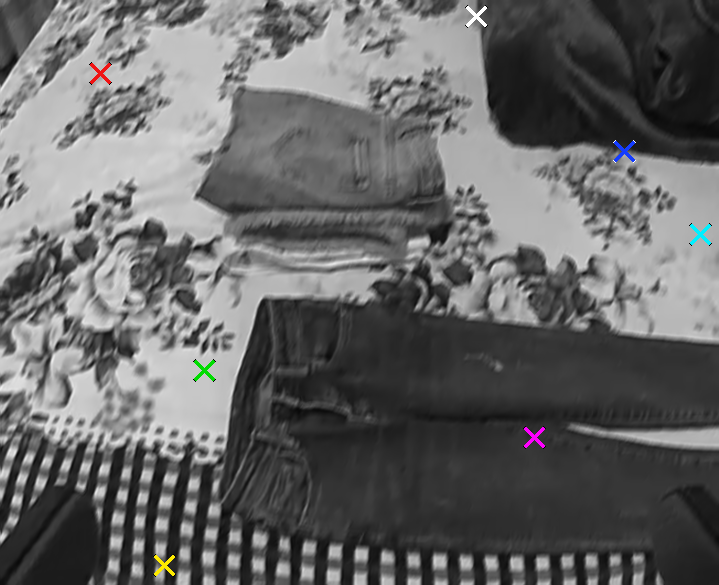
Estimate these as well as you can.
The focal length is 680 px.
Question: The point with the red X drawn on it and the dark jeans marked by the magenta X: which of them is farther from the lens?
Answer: The point with the red X drawn on it

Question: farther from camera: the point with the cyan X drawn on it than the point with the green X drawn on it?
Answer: Yep

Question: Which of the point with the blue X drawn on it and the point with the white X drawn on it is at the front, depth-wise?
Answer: The point with the blue X drawn on it

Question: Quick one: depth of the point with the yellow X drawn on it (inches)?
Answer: 24.3 inches

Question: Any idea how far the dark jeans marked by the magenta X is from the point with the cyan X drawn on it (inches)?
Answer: 17.3 inches

